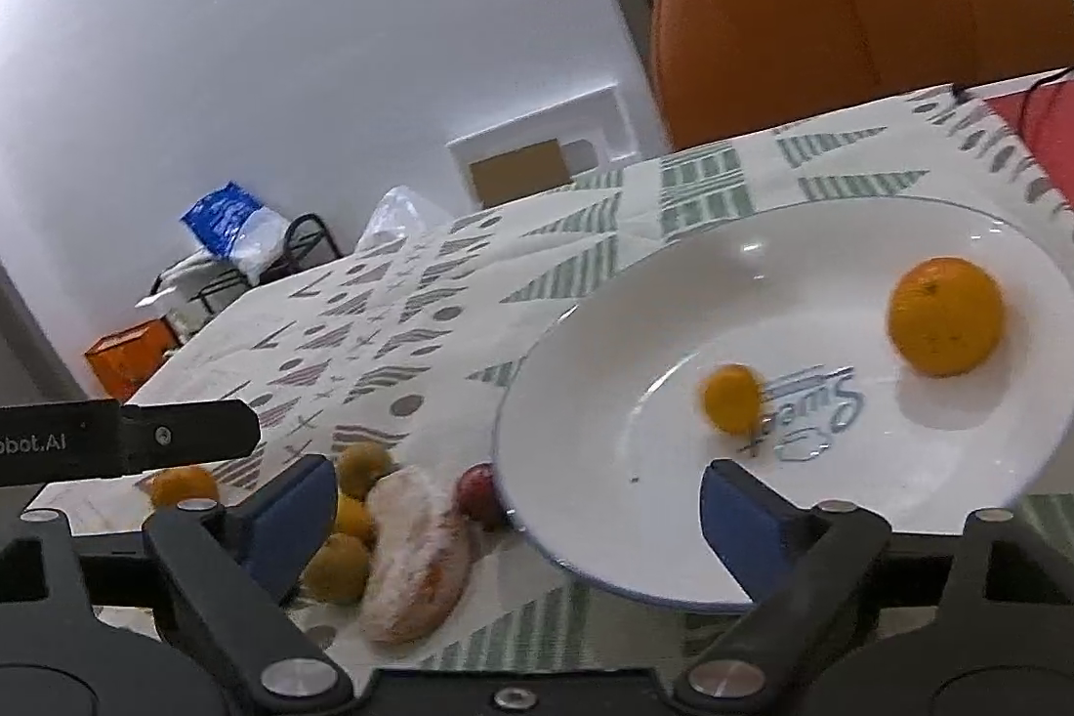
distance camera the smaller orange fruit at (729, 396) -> approx. 0.240 metres
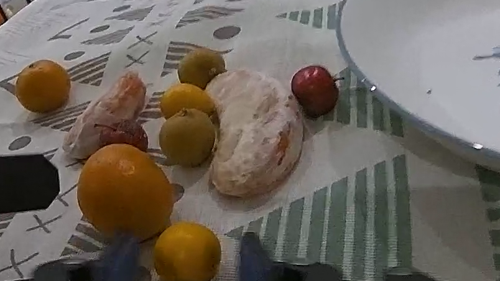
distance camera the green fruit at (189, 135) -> approx. 0.216 metres
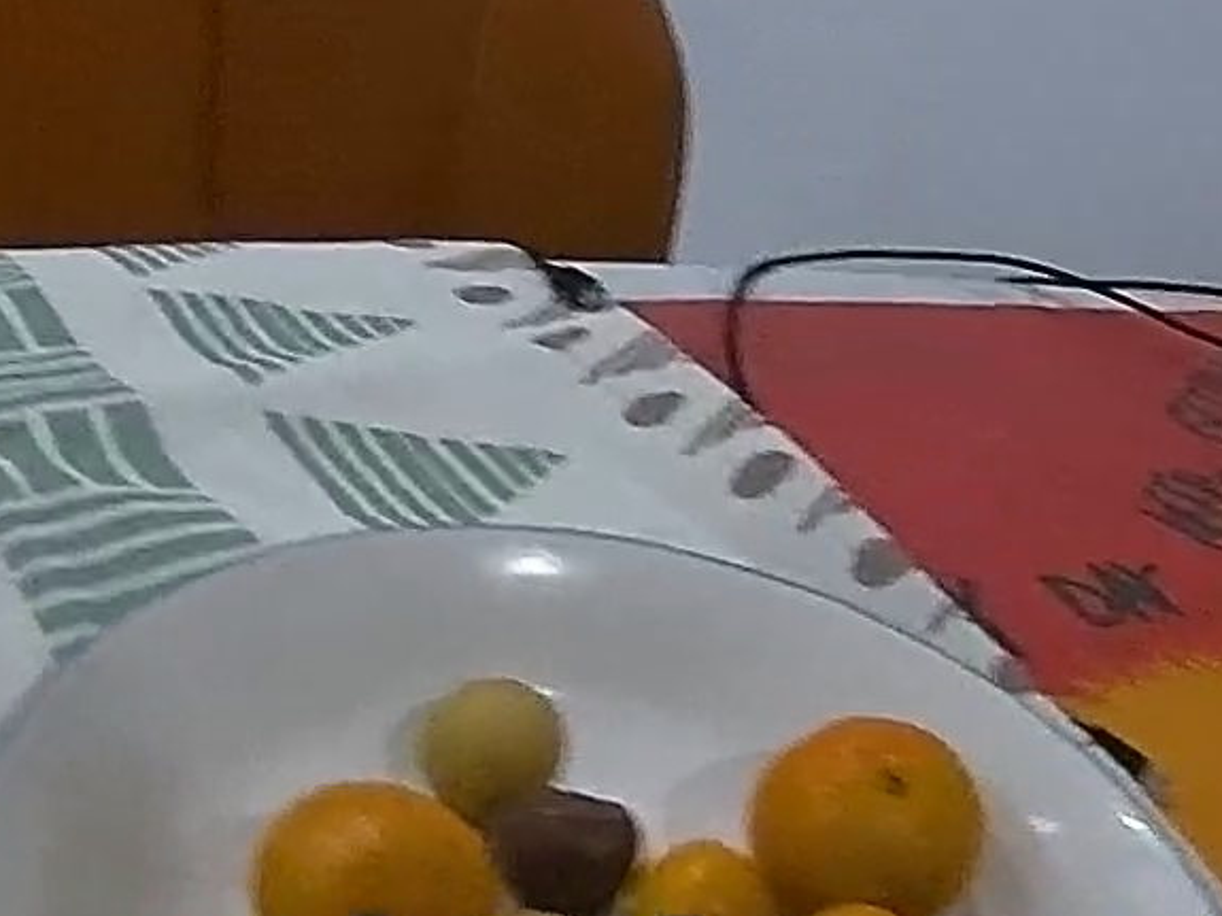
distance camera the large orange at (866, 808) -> approx. 0.264 metres
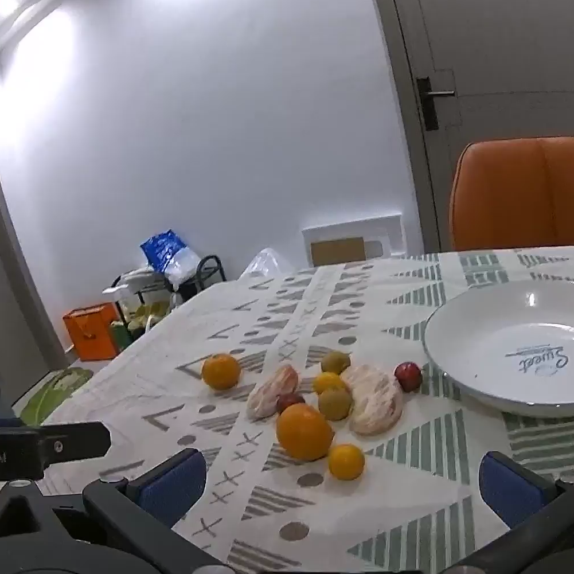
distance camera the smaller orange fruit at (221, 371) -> approx. 0.411 metres
